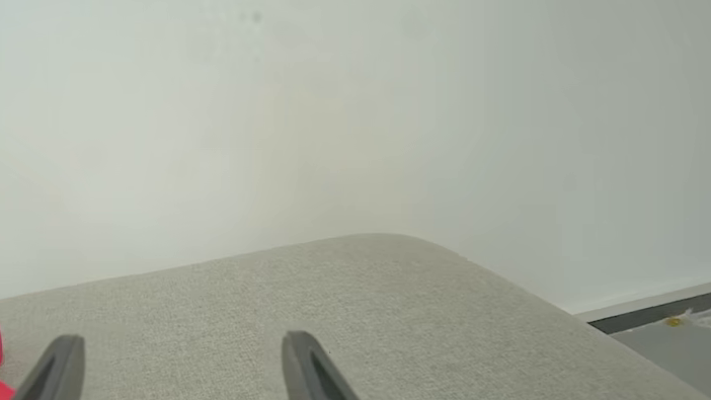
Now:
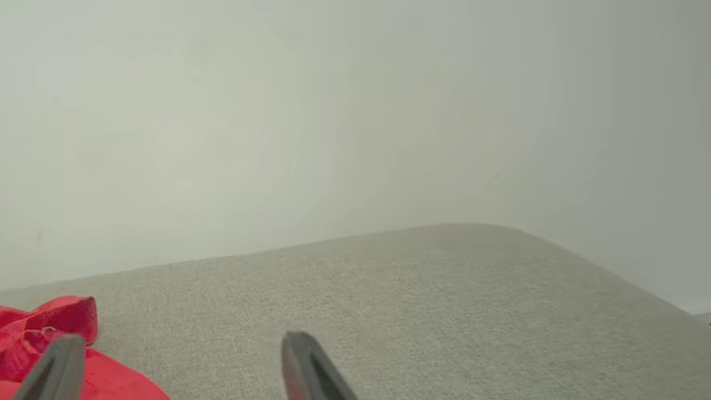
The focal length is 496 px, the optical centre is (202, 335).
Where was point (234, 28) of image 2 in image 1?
[143, 49]
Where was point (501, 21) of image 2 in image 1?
[397, 43]
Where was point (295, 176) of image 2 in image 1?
[212, 192]
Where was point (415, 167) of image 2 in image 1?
[327, 181]
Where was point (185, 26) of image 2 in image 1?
[95, 47]
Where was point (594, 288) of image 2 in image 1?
[479, 293]
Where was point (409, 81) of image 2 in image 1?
[315, 100]
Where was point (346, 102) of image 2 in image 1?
[257, 121]
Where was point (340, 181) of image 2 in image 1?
[257, 196]
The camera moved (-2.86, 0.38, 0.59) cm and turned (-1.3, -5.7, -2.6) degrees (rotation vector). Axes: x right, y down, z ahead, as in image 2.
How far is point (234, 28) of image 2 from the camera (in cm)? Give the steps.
In image 1: (143, 49)
Lens distortion: small
Corrected for the turn = (143, 49) rotated by (1.3, 5.7, 2.6) degrees = (206, 34)
Parallax in x = 206 − 234 = -28 px
Pixels from centre = 206 − 202 = 4 px
Depth = (focal length × move right − pixels from centre × move ahead) / parallax = (496 × (-2.86) − 4 × 0.59) / (-28) = (-1418.56 − 2.36) / (-28) = -1420.92 / (-28) = 50.7 cm
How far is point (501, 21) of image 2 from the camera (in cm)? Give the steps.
In image 1: (397, 43)
Lens distortion: too large to triangulate
Depth by eye ≈ 51.5 cm
